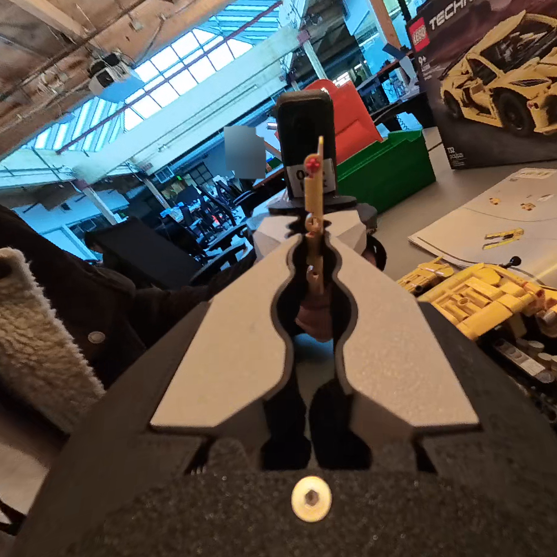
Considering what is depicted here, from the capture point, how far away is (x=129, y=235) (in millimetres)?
1375

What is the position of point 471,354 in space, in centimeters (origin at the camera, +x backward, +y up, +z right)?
(-7.3, -1.8, 4.7)

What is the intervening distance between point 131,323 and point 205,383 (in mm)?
398

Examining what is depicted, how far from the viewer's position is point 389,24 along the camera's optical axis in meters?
4.45

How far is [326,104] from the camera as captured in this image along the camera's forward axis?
24.1cm

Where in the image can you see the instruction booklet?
(540,211)

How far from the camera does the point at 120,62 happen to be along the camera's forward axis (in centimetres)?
428.8

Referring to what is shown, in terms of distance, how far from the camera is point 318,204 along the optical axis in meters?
0.13

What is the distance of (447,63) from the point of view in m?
0.47

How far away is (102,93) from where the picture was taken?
4353mm

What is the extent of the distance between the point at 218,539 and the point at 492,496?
0.141 ft

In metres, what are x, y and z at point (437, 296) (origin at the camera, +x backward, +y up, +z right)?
(-0.217, -0.012, 0.113)

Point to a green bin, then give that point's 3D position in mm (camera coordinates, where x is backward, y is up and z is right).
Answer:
[387,169], at (-594, 207, 213)

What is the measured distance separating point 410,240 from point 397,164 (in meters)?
0.22

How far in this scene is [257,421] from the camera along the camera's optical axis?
7.0cm
